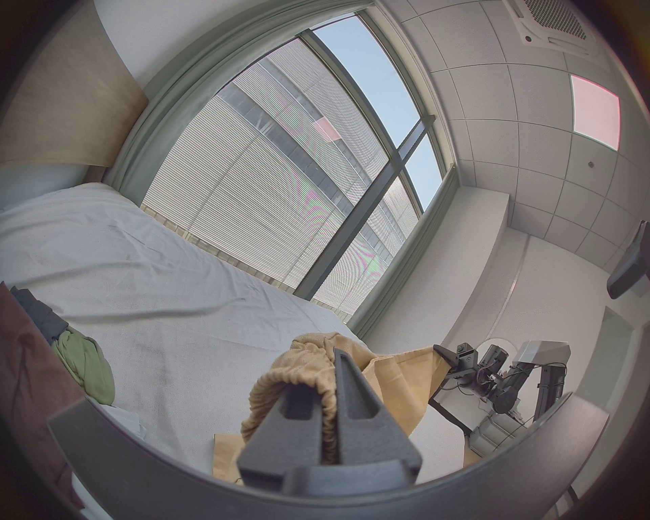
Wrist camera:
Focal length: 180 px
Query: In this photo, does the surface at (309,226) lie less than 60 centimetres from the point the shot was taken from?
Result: No.
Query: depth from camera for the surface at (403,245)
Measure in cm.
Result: 193.8 centimetres.
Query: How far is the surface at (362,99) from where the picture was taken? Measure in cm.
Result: 113.6 centimetres.
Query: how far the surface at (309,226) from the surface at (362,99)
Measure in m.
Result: 1.195 metres.
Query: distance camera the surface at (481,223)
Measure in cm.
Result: 177.8 centimetres.
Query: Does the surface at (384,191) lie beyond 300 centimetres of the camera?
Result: No.
